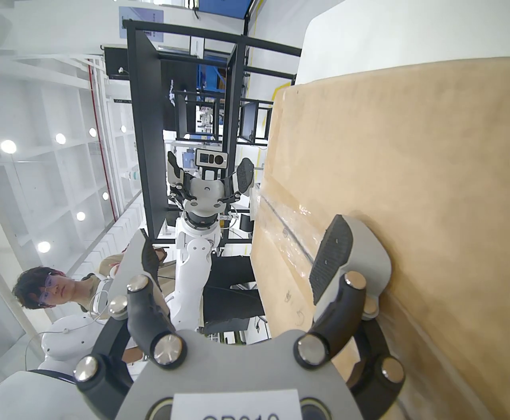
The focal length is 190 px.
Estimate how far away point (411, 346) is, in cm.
7.0
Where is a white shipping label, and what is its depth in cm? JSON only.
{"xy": [263, 404], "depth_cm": 4.5}
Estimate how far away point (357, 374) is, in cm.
6.3
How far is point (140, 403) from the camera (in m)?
0.044
